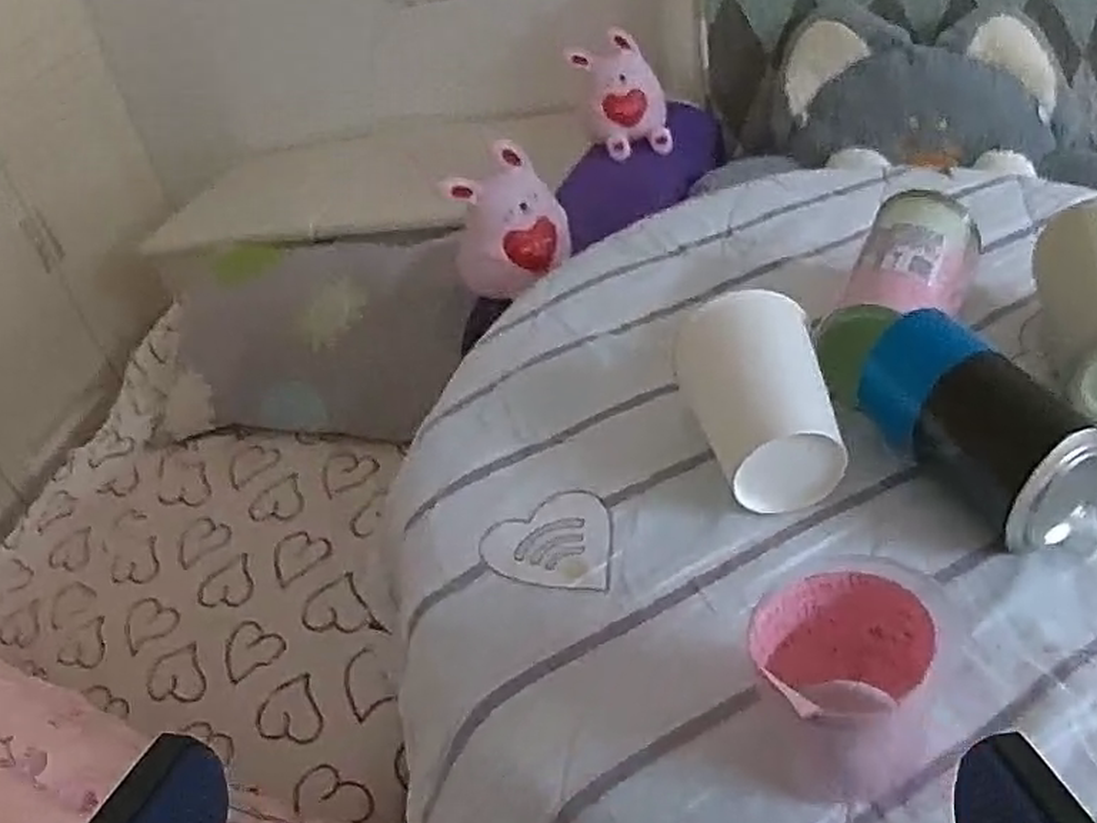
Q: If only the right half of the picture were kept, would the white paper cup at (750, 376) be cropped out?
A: no
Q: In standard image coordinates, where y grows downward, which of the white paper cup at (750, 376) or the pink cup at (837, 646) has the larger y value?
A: the pink cup
